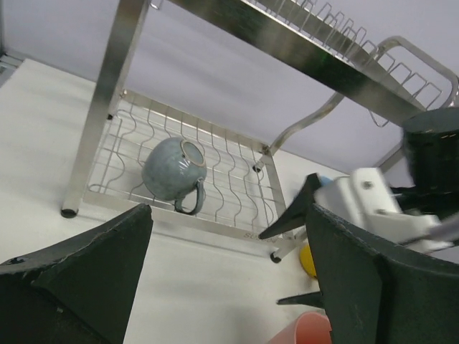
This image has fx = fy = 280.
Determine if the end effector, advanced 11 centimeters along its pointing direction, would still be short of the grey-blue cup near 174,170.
Yep

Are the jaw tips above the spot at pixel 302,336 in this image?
Yep

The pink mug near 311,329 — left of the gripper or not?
Nope

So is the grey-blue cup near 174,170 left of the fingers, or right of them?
left

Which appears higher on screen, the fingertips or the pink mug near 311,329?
The fingertips

